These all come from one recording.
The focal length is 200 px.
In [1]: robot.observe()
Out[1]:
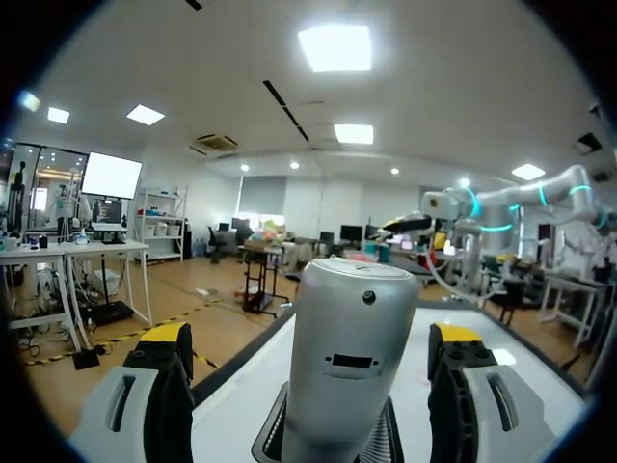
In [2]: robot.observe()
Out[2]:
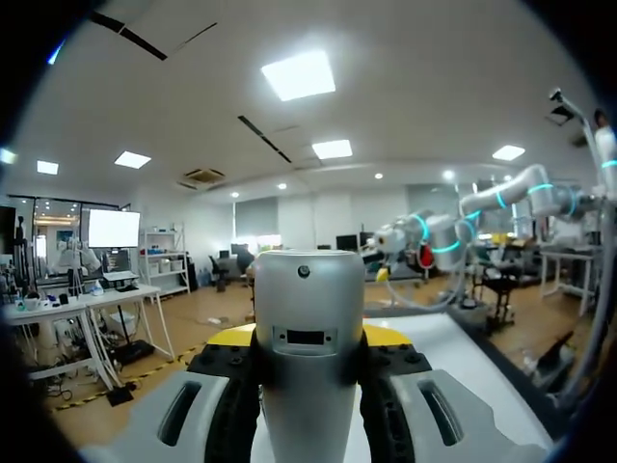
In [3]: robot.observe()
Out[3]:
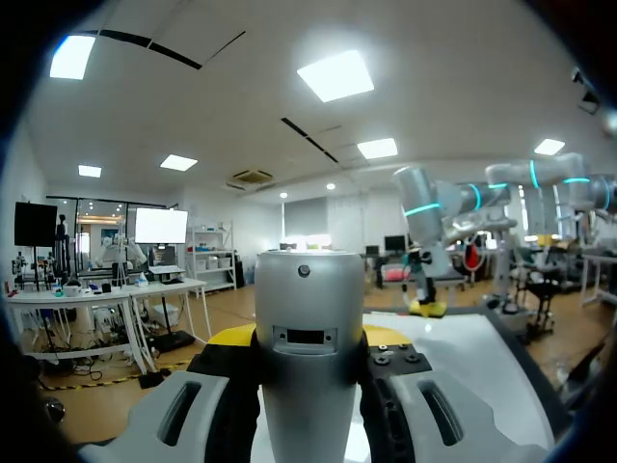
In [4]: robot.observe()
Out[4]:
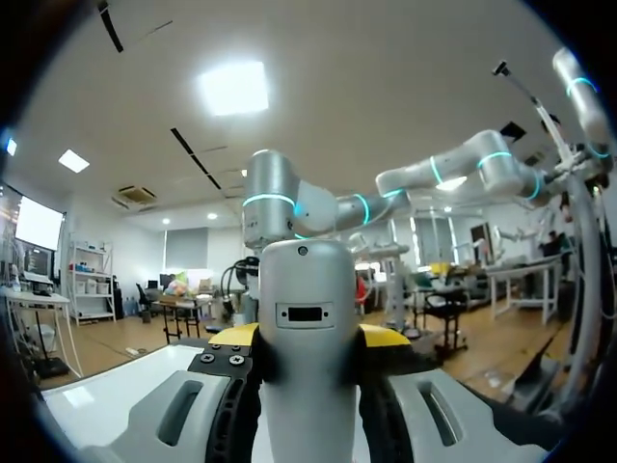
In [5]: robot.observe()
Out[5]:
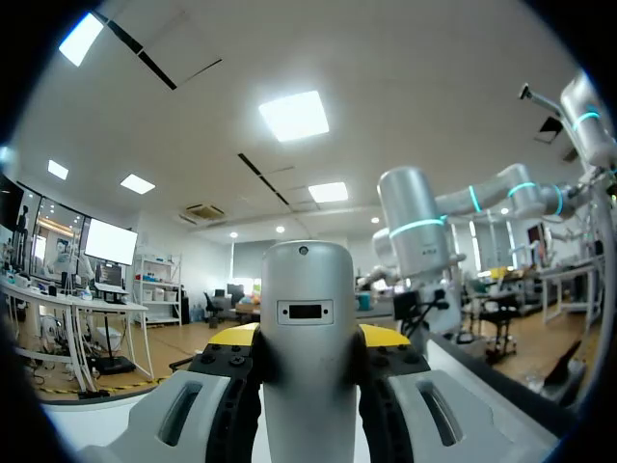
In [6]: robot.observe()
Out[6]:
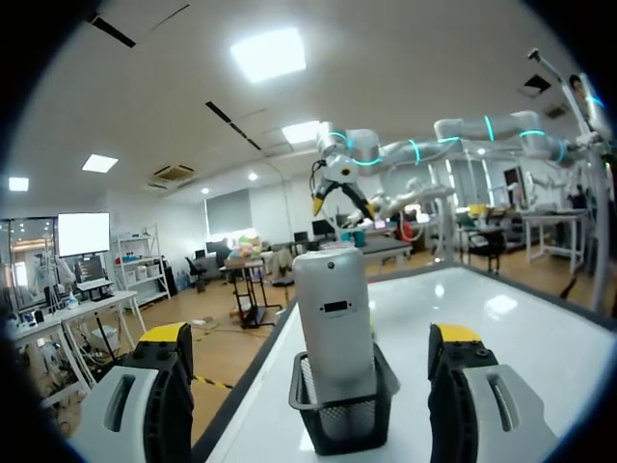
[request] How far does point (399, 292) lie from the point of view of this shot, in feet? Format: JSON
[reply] {"answer_ft": 1.8}
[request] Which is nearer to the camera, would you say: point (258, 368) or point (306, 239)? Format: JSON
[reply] {"answer": "point (258, 368)"}
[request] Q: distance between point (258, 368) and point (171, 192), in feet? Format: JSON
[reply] {"answer_ft": 17.3}
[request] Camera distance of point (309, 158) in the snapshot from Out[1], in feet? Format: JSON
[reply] {"answer_ft": 13.6}
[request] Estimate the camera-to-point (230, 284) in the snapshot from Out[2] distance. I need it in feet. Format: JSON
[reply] {"answer_ft": 17.3}
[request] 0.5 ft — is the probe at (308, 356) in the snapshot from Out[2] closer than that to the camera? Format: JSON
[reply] {"answer": true}
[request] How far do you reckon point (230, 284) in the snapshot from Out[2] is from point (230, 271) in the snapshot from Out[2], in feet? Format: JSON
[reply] {"answer_ft": 1.3}
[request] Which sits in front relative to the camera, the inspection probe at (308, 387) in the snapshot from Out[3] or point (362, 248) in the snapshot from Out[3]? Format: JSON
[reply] {"answer": "inspection probe at (308, 387) in the snapshot from Out[3]"}
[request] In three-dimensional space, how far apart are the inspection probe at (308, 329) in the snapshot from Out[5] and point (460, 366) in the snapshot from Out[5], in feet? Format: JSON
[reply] {"answer_ft": 1.6}
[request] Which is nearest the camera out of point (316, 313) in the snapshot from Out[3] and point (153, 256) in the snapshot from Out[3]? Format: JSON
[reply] {"answer": "point (316, 313) in the snapshot from Out[3]"}
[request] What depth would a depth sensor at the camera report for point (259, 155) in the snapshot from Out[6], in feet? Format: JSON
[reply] {"answer_ft": 12.3}
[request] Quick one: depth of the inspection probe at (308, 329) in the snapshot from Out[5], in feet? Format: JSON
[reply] {"answer_ft": 0.3}
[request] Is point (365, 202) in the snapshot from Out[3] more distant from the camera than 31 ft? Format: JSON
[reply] {"answer": false}
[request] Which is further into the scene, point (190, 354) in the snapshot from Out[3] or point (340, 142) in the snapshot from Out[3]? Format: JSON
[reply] {"answer": "point (340, 142) in the snapshot from Out[3]"}
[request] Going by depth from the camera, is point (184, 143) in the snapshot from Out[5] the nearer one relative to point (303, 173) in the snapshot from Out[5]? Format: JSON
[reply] {"answer": true}
